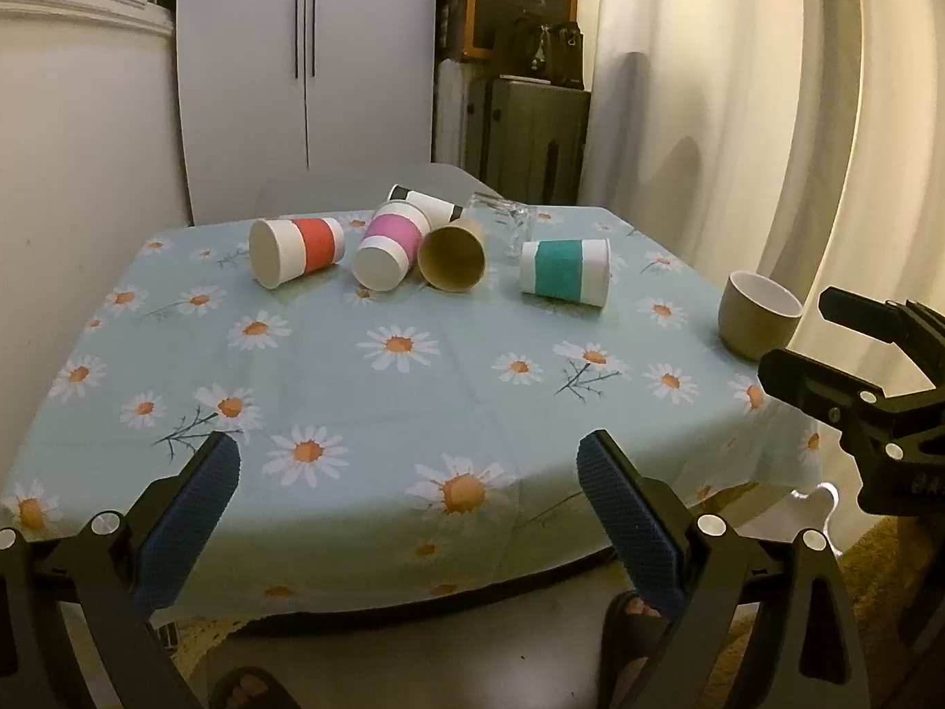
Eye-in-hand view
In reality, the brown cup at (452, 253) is 7.0cm wide.
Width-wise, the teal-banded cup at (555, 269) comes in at 6.0cm.
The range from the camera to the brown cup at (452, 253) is 44.3cm.
